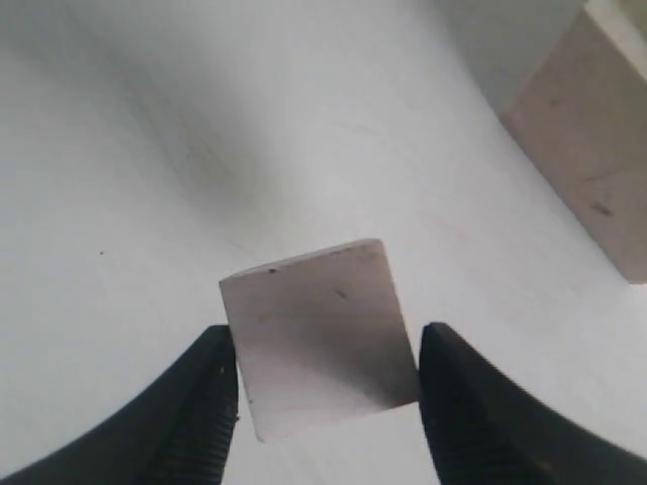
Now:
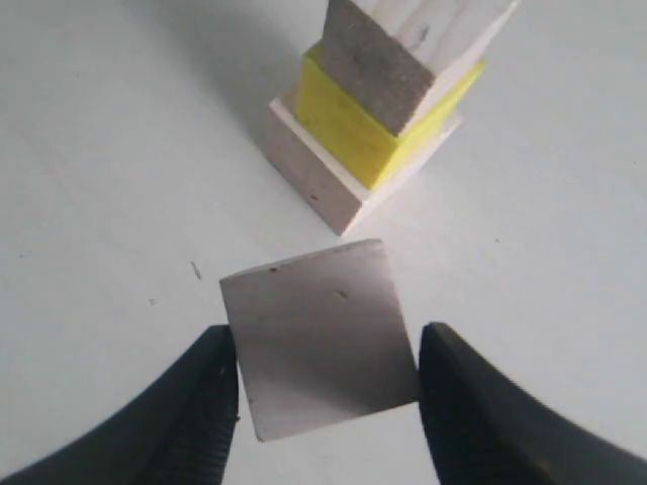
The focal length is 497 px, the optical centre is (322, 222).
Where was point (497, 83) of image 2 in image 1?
out of view
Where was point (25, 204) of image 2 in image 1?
[114, 168]
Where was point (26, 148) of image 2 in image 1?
[121, 79]
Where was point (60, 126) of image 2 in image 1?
[169, 47]
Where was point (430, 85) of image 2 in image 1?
out of view
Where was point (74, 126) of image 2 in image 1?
[189, 48]
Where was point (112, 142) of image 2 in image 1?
[243, 78]
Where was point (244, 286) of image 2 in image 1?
moved
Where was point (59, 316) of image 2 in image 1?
[149, 349]
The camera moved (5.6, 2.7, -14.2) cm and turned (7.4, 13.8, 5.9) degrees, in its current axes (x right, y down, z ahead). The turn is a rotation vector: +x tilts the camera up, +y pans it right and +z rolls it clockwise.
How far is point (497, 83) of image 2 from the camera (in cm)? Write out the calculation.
Same point in image 1: out of view, so can't triangulate
Depth ≈ 39.2 cm
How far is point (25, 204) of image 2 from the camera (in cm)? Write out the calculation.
Same point in image 1: (114, 168)
Lens distortion: small
With the camera's turn undone = (114, 168) rotated by (-7.4, -13.8, -5.9) degrees = (-47, 261)
Disparity in x = -47 - 25 = -72 px
Pixels from centre = -47 - 322 = -369 px
Depth = (focal length * move right - pixels from centre * move ahead) / disparity = (497 * 5.6 - (-369) * (-14.2)) / (-72) = (2783.2 - 5239.8) / (-72) = -2456.6 / (-72) = 34.1 cm
